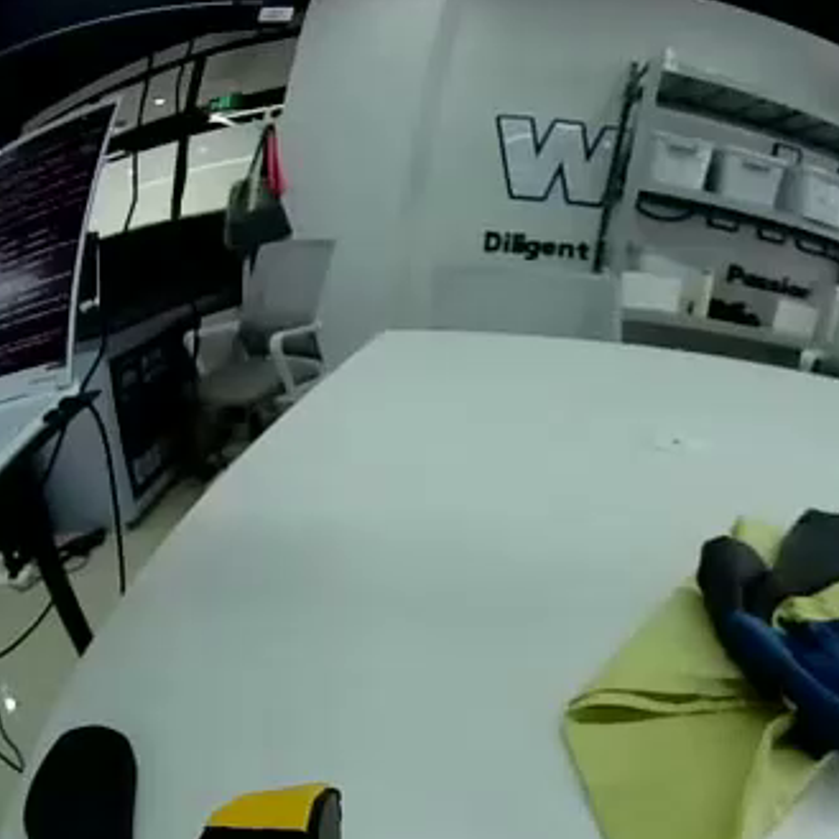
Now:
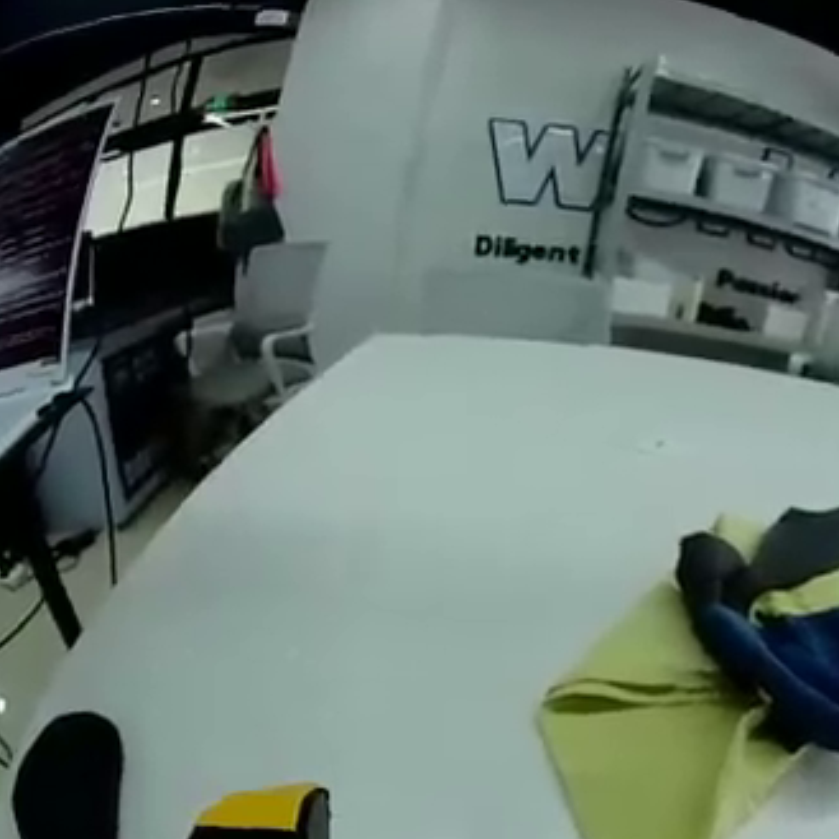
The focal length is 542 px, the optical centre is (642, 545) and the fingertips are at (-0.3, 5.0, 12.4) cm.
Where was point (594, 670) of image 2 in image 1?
[616, 679]
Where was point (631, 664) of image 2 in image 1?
[653, 672]
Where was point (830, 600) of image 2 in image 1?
out of view
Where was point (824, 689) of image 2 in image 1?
out of view
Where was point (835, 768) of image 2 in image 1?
out of view
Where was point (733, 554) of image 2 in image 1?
[754, 558]
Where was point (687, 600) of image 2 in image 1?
[709, 606]
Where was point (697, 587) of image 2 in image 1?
[719, 593]
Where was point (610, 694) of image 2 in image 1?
[633, 704]
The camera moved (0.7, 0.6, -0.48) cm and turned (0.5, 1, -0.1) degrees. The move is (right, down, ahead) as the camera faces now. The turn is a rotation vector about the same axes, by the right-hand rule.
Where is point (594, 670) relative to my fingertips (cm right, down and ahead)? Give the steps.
Match in image 1: (616, 679)
Lens distortion: small
With the camera's turn undone = (616, 679) rotated by (-0.5, -1, 0.1) degrees = (606, 684)
Shift in y = 684 - 670 = 14 px
Pixels from centre = 684 - 545 = 139 px
Depth = (focal length · move down - pixels from centre · move ahead) / shift = (542 · 0.6 - 139 · (-0.48)) / 14 = (325.2 - (-66.72)) / 14 = 391.92 / 14 = 28.0 cm
Right of the camera = (x - centre x) · depth / focal length = (594 - 642) · 28.0 / 542 = -2.5 cm
Down from the camera = (y - centre y) · depth / focal length = (670 - 545) · 28.0 / 542 = 6.5 cm
From the fingertips = (right, down, depth) - fingertips = (-2.5, 6.5, 28.0) - (-0.3, 5.0, 12.4) = (-2.2, 1.5, 15.6) cm
Between the fingers? no
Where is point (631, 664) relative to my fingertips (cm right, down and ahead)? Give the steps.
Match in image 1: (653, 672)
Lens distortion: small
With the camera's turn undone = (653, 672) rotated by (-0.5, -1, 0.1) degrees = (643, 677)
Shift in y = 677 - 664 = 13 px
Pixels from centre = 677 - 545 = 132 px
Depth = (focal length · move down - pixels from centre · move ahead) / shift = (542 · 0.6 - 132 · (-0.48)) / 13 = (325.2 - (-63.36)) / 13 = 388.56 / 13 = 29.9 cm
Right of the camera = (x - centre x) · depth / focal length = (631 - 642) · 29.9 / 542 = -0.6 cm
Down from the camera = (y - centre y) · depth / focal length = (664 - 545) · 29.9 / 542 = 6.6 cm
From the fingertips = (right, down, depth) - fingertips = (-0.6, 6.6, 29.9) - (-0.3, 5.0, 12.4) = (-0.3, 1.6, 17.5) cm
Between the fingers? no
